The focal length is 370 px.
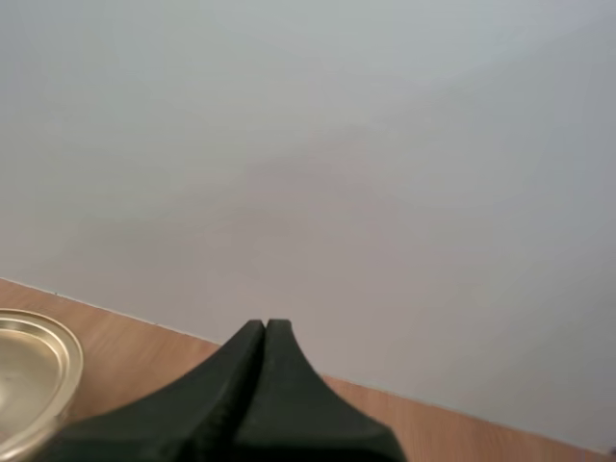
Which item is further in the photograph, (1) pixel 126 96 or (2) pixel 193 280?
(2) pixel 193 280

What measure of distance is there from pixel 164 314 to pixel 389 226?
1.008 ft

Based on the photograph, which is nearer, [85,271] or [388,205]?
[388,205]

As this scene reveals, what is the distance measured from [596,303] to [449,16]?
1.087 ft

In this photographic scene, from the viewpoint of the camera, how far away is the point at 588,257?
37.7 cm

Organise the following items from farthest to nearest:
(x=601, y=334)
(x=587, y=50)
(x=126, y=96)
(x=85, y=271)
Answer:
(x=85, y=271)
(x=601, y=334)
(x=126, y=96)
(x=587, y=50)

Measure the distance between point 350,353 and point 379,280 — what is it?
0.111 meters

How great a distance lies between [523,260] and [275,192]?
10.53 inches

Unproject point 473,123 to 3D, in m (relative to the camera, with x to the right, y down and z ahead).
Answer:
(0.149, -0.102, 0.339)

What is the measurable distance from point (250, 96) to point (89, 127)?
0.584 feet

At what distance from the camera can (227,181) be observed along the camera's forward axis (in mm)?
393

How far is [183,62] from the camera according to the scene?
346 millimetres

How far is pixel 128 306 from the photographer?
484 mm

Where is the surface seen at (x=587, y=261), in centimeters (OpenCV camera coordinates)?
(28.4, 2.7, 37.8)

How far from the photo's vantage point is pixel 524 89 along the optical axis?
1.057ft

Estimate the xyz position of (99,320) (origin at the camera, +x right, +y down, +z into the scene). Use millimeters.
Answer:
(-261, 107, 459)

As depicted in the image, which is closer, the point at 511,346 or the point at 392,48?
the point at 392,48

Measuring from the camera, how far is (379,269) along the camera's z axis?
1.350 ft

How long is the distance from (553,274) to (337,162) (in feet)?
0.843

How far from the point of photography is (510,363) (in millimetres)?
439

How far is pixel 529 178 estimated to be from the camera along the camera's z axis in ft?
1.156

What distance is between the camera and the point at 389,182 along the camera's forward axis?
0.371m

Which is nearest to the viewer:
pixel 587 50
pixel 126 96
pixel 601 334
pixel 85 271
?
pixel 587 50
